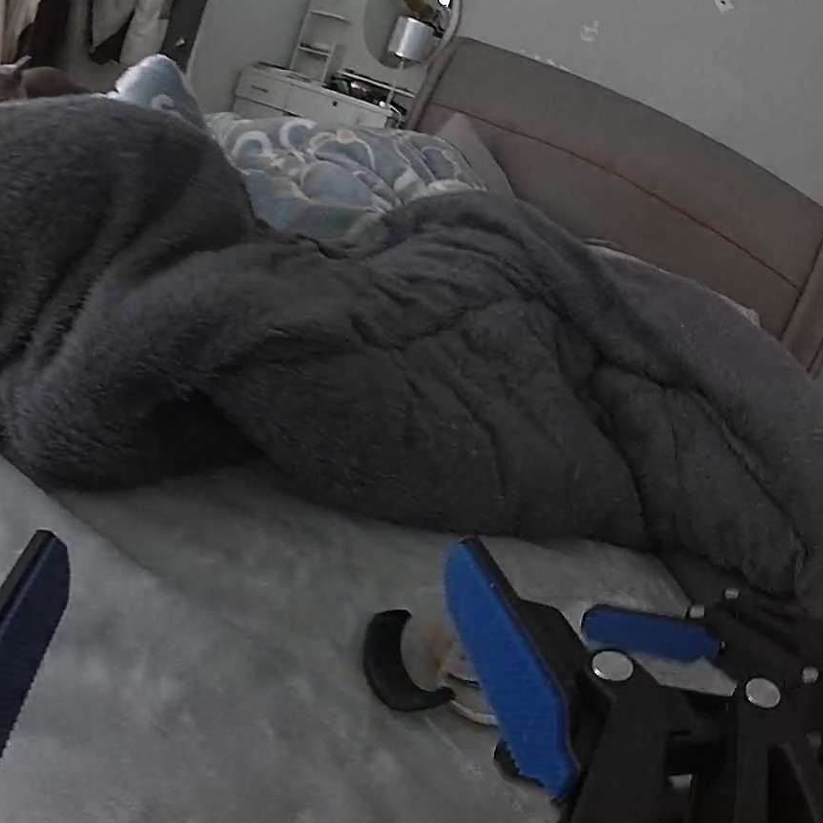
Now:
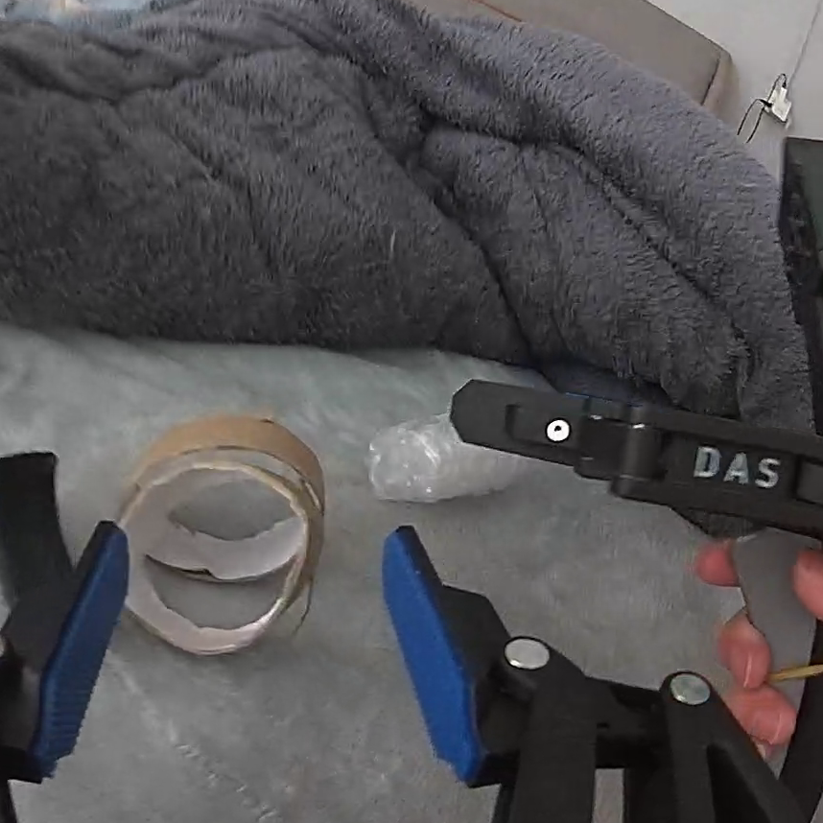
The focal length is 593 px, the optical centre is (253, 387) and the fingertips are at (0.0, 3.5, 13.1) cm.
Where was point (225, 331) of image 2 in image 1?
[466, 527]
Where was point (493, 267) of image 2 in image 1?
[636, 481]
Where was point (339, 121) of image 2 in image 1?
[547, 374]
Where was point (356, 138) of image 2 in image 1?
[559, 389]
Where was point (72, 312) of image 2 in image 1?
[380, 509]
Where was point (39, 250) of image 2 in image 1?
[379, 474]
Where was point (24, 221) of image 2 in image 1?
[375, 455]
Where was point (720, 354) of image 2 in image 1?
[785, 550]
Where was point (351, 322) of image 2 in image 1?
[542, 523]
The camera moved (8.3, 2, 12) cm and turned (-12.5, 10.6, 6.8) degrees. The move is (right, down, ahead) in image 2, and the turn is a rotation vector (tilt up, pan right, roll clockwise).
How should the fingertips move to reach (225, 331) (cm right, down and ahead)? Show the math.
Same point in image 1: (466, 527)
Lens distortion: too large to triangulate
Estimated depth ≈ 25.1 cm
Right of the camera = (x − centre x) × depth ÷ focal length = (225 − 253) × 25.1 ÷ 593 = -1.2 cm
Down from the camera = (y − centre y) × depth ÷ focal length = (331 − 387) × 25.1 ÷ 593 = -2.4 cm
From the fingertips = (right, down, depth) − fingertips = (-1.2, -2.4, 25.1) − (0.0, 3.5, 13.1) = (-1.2, -5.9, 12.0) cm
Would closing now pinch that exact spot? no
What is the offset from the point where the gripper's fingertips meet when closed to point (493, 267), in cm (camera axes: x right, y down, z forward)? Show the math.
Same point in image 1: (636, 481)
Lens distortion: too large to triangulate
Estimated depth ≈ 31.4 cm
Right of the camera ≈ 13.7 cm
Down from the camera ≈ -6.9 cm
From the fingertips = (right, down, depth) − fingertips = (13.7, -6.9, 31.4) − (0.0, 3.5, 13.1) = (13.7, -10.4, 18.3) cm
Would closing now pinch that exact spot? no
